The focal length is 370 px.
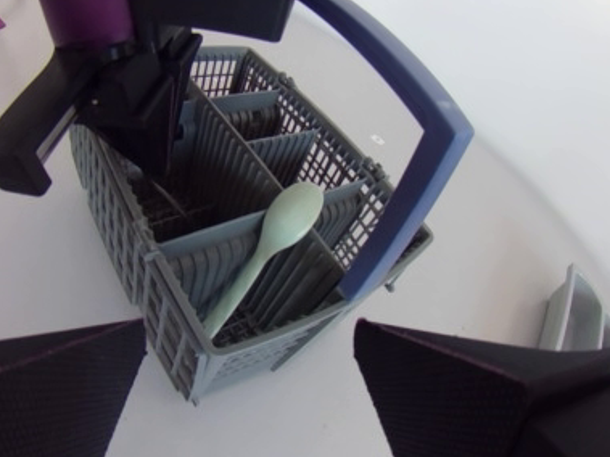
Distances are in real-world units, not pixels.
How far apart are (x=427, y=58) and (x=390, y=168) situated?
0.34 meters

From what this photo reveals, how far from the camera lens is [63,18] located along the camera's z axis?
0.09 m

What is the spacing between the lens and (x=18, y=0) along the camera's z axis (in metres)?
0.47

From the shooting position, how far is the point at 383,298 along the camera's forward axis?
1.064ft

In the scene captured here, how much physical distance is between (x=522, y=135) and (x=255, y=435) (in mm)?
672

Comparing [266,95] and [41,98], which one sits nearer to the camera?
[41,98]

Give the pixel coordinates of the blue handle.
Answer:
(438,124)

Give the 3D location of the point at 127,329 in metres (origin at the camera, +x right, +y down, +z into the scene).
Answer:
(-0.046, 0.027, 0.086)

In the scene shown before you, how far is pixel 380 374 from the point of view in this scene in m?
0.09

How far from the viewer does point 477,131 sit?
0.65m

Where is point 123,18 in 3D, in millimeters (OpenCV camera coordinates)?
(-60, -73, 99)

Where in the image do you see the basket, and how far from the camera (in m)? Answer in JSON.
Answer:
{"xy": [174, 303], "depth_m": 0.150}

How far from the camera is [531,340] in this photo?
0.37 m

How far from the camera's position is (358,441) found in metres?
0.23

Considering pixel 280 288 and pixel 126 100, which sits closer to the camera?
pixel 126 100

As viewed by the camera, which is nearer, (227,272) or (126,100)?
(126,100)

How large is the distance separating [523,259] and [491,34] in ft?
1.32

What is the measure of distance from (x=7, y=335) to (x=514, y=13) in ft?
2.65

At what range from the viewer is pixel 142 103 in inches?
5.04
